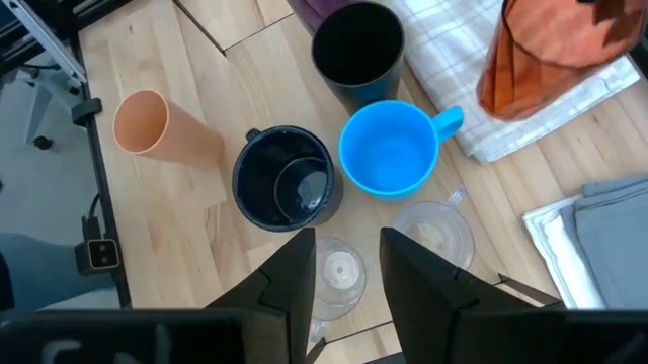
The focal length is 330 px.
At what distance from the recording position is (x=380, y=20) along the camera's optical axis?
0.278 meters

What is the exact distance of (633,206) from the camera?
334mm

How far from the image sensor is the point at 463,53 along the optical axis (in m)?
0.388

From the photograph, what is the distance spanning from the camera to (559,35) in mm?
273

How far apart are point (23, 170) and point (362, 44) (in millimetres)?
2164

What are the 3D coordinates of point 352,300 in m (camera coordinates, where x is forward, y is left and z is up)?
(0.378, -0.037, -0.134)

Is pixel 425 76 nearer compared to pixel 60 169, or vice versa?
pixel 425 76

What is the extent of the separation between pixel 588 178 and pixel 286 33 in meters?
0.408

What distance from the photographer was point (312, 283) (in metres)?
0.088

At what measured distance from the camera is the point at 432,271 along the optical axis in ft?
0.242

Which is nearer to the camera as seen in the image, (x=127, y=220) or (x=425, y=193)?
(x=425, y=193)

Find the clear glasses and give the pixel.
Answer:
[433,232]

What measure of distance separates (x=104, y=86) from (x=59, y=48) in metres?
0.097

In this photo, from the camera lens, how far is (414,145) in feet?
1.149

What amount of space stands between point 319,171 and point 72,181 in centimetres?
176.6

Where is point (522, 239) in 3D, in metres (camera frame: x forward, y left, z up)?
(0.369, -0.231, -0.062)

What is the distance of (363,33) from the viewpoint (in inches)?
11.70

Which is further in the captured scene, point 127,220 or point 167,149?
point 127,220
